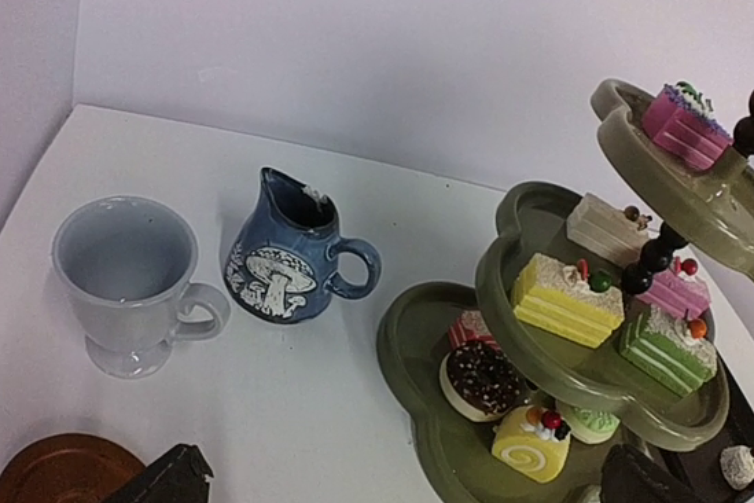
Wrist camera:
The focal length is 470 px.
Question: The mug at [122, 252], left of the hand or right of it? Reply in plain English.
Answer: Left, as far as I can tell.

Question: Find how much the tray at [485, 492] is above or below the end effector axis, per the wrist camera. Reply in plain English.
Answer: 0.214 meters down.

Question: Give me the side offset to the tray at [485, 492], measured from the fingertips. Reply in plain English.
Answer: Maybe 0.058 meters right.

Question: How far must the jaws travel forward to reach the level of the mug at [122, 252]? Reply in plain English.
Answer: About 0.172 meters, forward only.

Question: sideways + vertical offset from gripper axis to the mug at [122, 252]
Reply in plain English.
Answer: You'd move 0.183 meters left and 0.034 meters down.

